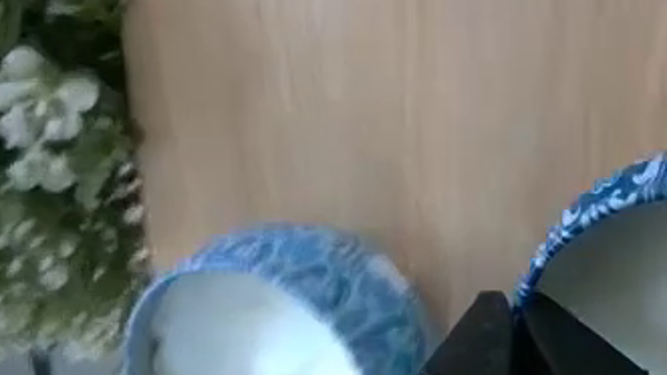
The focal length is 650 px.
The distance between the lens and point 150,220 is 17 centimetres.
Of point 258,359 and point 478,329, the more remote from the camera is point 258,359.
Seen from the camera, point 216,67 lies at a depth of 16 centimetres.
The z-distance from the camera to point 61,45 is 16 centimetres.
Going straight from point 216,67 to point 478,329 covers 9 centimetres.
